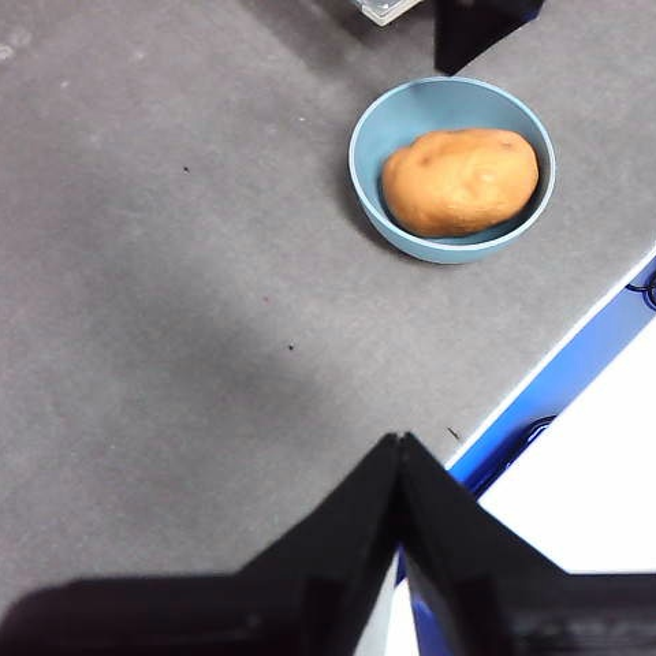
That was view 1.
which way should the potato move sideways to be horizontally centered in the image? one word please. Left
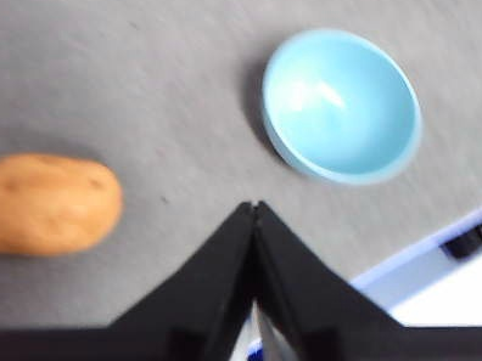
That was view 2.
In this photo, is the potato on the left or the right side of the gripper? Left
